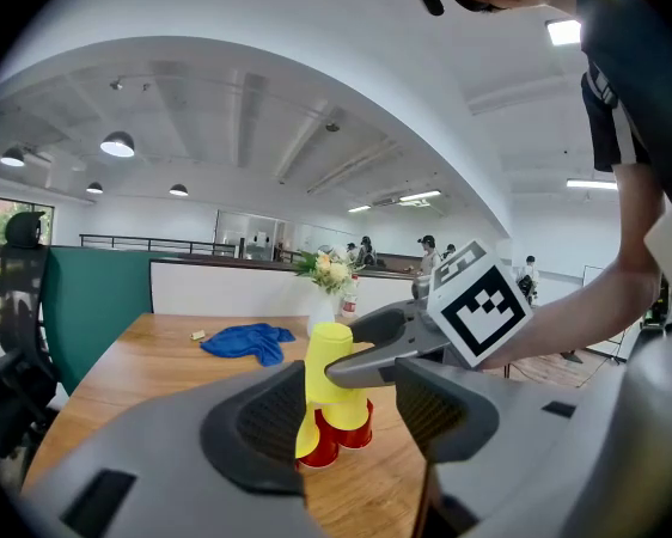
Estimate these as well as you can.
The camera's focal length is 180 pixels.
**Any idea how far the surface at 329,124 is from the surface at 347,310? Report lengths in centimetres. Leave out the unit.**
251.2

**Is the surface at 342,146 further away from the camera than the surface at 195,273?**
yes

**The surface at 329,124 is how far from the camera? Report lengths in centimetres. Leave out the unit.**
211.8

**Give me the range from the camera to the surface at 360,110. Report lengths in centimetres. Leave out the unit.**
105.7

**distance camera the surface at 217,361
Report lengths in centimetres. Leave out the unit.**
40.3

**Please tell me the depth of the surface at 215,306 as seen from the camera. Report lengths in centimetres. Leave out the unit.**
66.7

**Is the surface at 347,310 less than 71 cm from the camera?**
no

